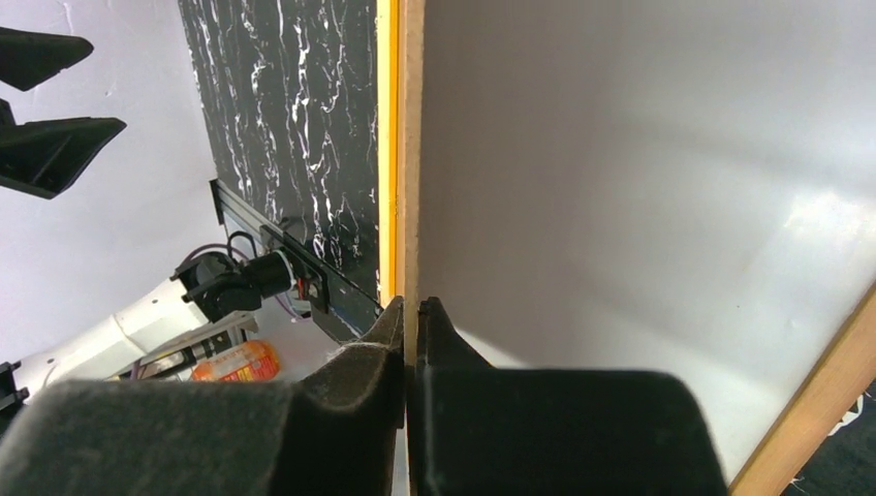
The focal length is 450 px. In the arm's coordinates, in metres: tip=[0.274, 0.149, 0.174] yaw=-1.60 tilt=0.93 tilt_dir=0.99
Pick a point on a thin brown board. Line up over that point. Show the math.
Thin brown board: pixel (844, 371)
Spot straight below the gripper: (642, 200)
Offset right in the picture ~ 0.105 m
Offset up in the picture ~ -0.053 m
Picture right, in the arm's axes = (cos(yaw), sin(yaw)) = (cos(-1.60), sin(-1.60)) = (-0.029, -1.000)
Picture up, in the arm's axes = (-sin(yaw), cos(yaw)) = (1.000, -0.029)
Move = offset right * picture right + offset up * picture up = 0.105 * (-0.029, -1.000) + (-0.053) * (1.000, -0.029) = (-0.056, -0.103) m
Goal = tip + move = (0.274, 0.149) + (-0.056, -0.103) = (0.218, 0.046) m
Length of the move = sqrt((-0.056)**2 + (-0.103)**2) = 0.117 m
Lined up before the move (within 0.02 m)? 0.117 >= 0.02, so no
